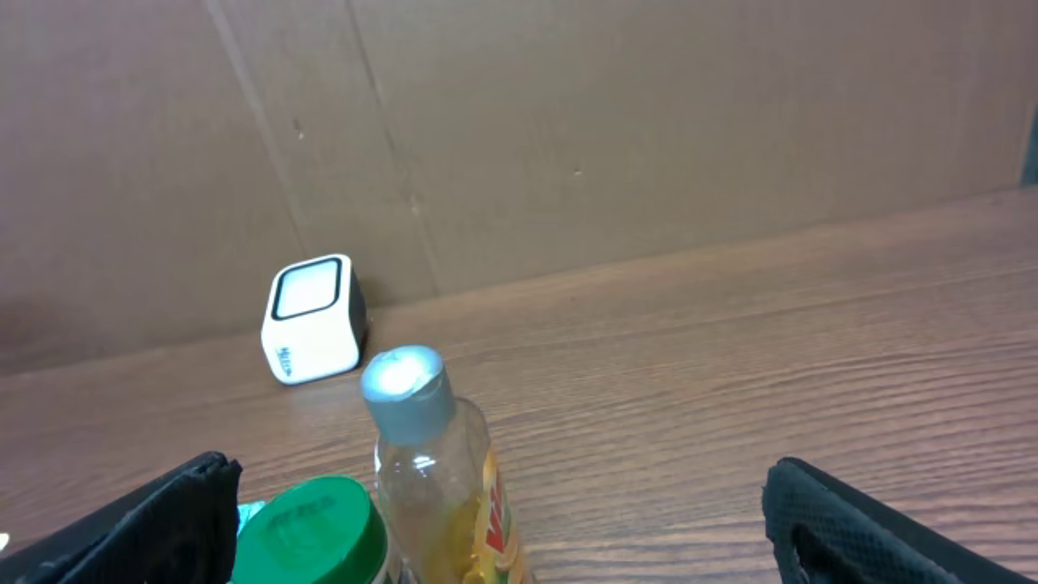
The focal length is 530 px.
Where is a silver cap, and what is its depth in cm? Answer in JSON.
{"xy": [406, 383], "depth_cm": 18.4}
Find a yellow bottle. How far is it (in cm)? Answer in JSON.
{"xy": [441, 485], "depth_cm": 19.3}
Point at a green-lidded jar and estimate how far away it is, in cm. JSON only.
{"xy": [315, 537], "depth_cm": 23.5}
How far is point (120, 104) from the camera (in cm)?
58.8
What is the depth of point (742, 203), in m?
0.588
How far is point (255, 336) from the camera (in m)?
0.671
